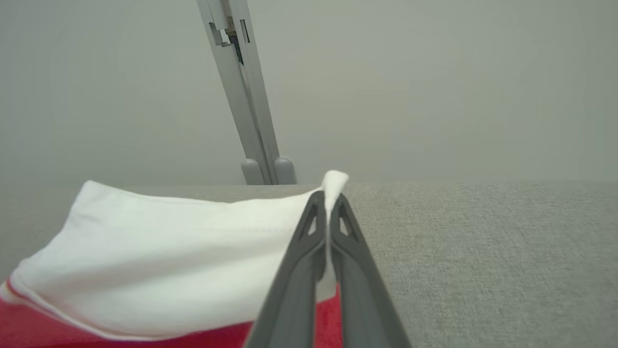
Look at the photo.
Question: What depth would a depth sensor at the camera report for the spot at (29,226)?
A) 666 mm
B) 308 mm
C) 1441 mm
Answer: B

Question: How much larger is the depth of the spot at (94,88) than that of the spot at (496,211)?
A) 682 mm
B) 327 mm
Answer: B

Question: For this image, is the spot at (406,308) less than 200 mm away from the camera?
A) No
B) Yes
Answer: B

